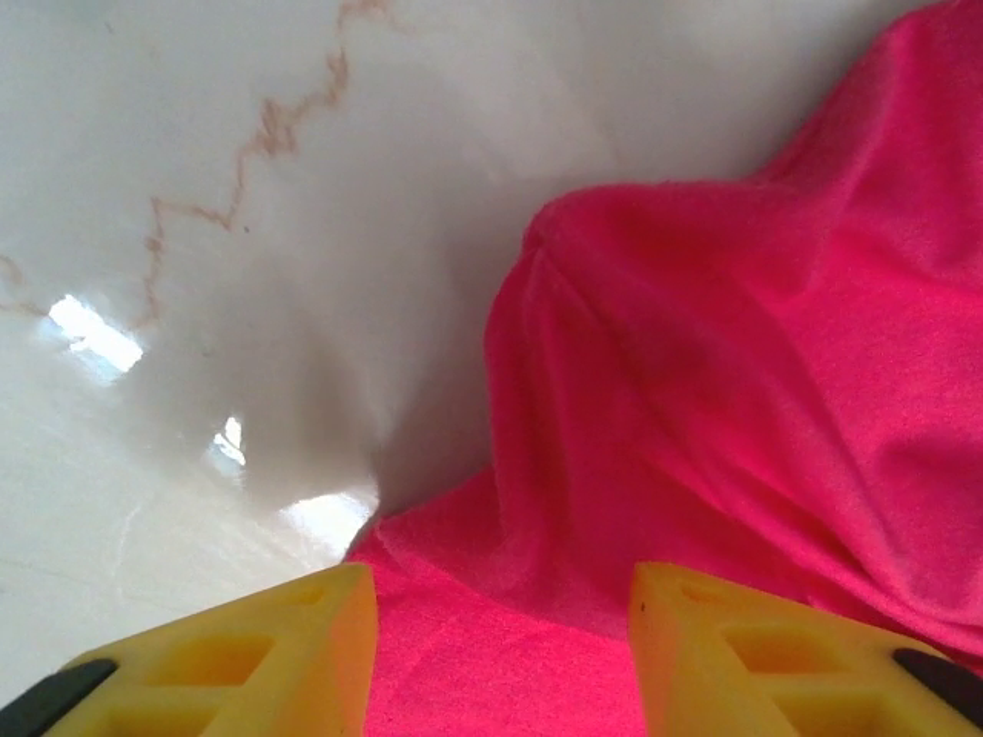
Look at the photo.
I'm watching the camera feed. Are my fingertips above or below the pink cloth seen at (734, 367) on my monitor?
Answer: below
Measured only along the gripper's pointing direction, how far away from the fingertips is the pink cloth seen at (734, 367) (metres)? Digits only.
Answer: 0.026
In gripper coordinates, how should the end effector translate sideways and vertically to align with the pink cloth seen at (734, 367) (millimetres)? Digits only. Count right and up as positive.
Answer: +41, +26
